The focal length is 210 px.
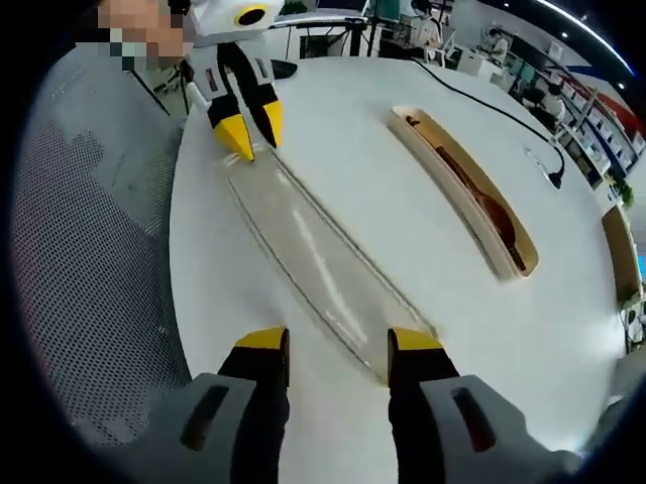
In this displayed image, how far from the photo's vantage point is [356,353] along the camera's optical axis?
0.400 feet

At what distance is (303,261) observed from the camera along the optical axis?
0.497 ft

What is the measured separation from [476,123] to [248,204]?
41.1 centimetres

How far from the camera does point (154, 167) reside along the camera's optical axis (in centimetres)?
20.0

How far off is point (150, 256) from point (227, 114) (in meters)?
0.16

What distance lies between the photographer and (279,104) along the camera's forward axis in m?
0.18

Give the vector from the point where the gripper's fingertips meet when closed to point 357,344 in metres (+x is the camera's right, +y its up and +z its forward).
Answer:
(0.005, -0.015, -0.003)

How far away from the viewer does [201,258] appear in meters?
0.15

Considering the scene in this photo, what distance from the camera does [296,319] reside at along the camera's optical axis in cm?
13.2

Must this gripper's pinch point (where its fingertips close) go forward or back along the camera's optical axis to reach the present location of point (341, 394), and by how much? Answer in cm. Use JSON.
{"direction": "back", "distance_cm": 1.9}

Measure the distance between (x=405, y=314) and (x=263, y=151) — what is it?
0.671ft

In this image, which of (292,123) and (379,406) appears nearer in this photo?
(379,406)

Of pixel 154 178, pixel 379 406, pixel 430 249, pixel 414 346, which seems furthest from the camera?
pixel 154 178

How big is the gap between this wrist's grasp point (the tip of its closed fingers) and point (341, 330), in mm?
8

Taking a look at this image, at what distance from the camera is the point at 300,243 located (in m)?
0.16

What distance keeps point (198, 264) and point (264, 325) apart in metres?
0.07

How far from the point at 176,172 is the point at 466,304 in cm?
32.4

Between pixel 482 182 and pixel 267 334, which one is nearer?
pixel 267 334

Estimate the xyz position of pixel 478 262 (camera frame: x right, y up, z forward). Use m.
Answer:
(0.131, -0.024, 0.158)

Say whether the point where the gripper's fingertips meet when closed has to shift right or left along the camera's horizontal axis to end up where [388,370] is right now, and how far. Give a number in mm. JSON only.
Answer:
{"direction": "right", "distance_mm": 22}

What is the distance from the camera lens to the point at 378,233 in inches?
6.55

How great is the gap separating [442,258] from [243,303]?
157 millimetres

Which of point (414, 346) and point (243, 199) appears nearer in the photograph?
point (414, 346)

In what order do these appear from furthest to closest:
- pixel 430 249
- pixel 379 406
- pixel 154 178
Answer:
pixel 154 178 > pixel 430 249 > pixel 379 406

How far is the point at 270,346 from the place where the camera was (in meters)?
0.09

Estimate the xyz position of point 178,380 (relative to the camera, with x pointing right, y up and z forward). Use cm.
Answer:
(-13.1, -12.3, 11.2)

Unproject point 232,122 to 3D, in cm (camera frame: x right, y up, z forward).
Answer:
(-8.6, 9.8, 15.0)
